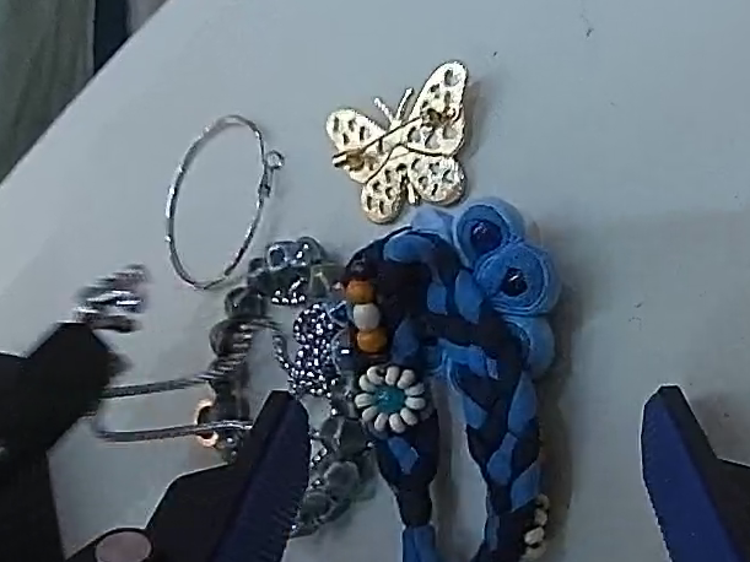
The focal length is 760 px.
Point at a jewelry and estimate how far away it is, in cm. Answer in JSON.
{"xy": [268, 156], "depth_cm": 20.1}
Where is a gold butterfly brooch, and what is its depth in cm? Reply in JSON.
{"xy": [397, 162], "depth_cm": 17.0}
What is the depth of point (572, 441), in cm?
13.5
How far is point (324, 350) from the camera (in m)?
0.163
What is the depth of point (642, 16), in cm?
14.8
